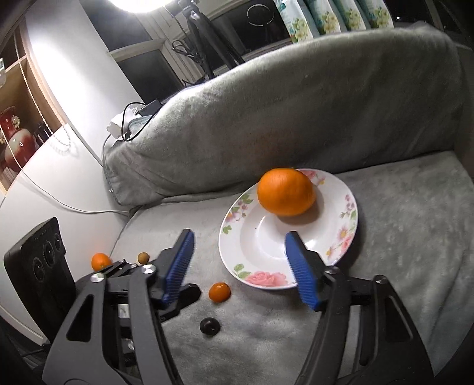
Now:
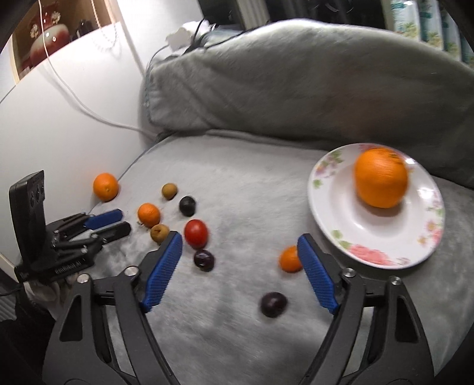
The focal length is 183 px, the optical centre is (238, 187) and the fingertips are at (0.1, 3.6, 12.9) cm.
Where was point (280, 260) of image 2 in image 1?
[209, 294]
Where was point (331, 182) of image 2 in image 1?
[243, 222]
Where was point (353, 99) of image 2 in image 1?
[241, 146]
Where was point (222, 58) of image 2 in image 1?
[142, 147]
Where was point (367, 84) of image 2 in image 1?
[246, 128]
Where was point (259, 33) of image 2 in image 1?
[158, 118]
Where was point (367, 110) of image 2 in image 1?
[258, 148]
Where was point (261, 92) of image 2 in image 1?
[179, 165]
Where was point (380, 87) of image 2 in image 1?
[258, 124]
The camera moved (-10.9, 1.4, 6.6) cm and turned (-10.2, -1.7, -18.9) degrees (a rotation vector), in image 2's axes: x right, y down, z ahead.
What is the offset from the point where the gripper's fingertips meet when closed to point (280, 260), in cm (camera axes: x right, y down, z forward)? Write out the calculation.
Match in image 1: (209, 294)
Lens distortion: too large to triangulate
Depth ≈ 16.2 cm
Right of the camera ≈ 4.0 cm
Down from the camera ≈ 7.0 cm
Offset = (right, down, depth) - fingertips = (4.0, 7.0, 16.2) - (0.1, 3.6, 12.9) = (3.9, 3.4, 3.3) cm
Would the fingertips close on that exact spot? no
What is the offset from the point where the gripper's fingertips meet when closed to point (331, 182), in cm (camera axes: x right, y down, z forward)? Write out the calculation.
Match in image 1: (243, 222)
Lens distortion: too large to triangulate
Depth ≈ 20.0 cm
Right of the camera ≈ 11.3 cm
Down from the camera ≈ -0.5 cm
Offset = (right, down, depth) - fingertips = (11.3, -0.5, 20.0) - (0.1, 3.6, 12.9) = (11.2, -4.1, 7.1) cm
Would the fingertips close on that exact spot? no
